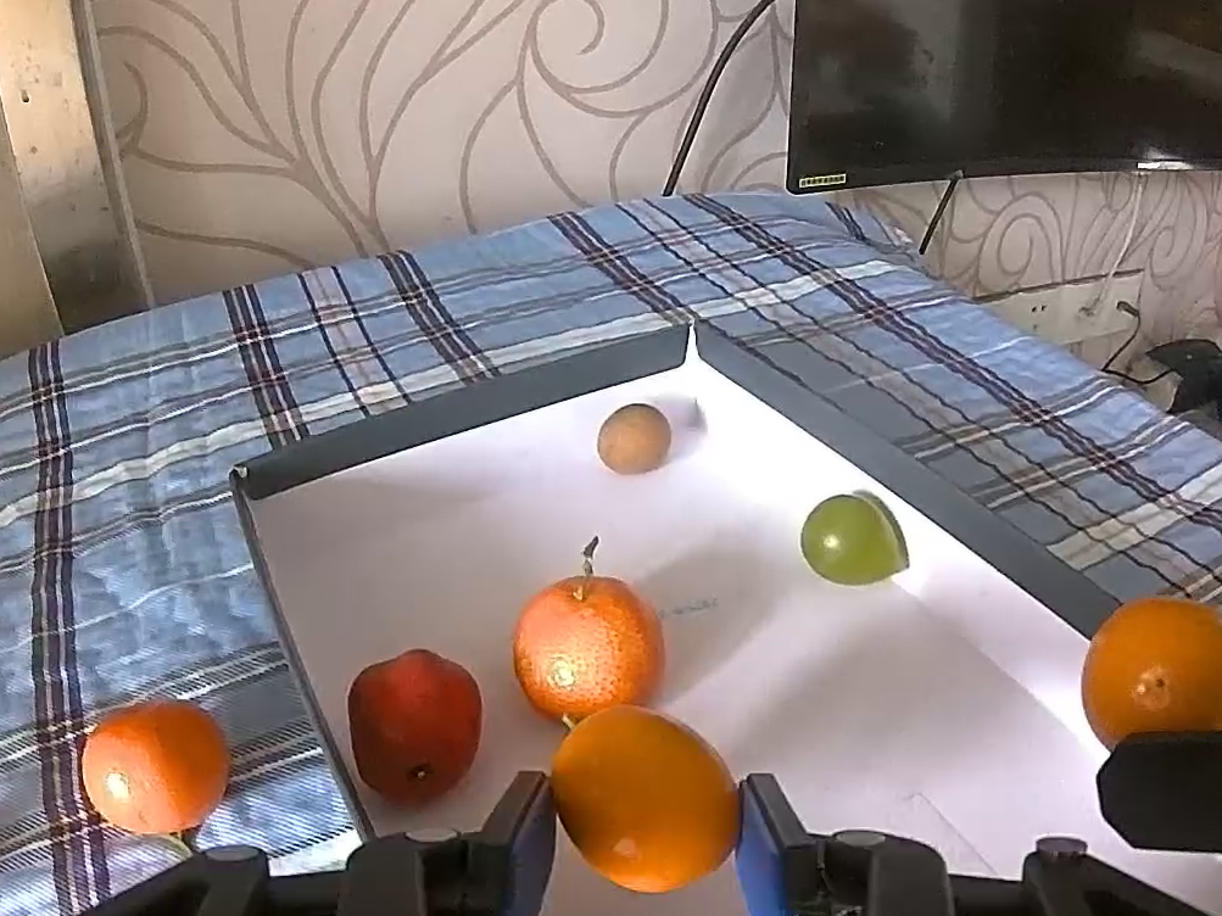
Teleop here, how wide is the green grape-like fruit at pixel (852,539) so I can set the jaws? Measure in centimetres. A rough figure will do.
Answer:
3 centimetres
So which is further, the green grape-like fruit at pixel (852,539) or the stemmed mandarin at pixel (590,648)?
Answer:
the green grape-like fruit
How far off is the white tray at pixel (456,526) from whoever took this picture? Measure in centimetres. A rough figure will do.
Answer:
29 centimetres
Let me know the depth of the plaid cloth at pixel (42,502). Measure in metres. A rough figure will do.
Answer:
0.32 metres
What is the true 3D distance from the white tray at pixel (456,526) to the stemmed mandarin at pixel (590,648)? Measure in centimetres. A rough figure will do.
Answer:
10 centimetres
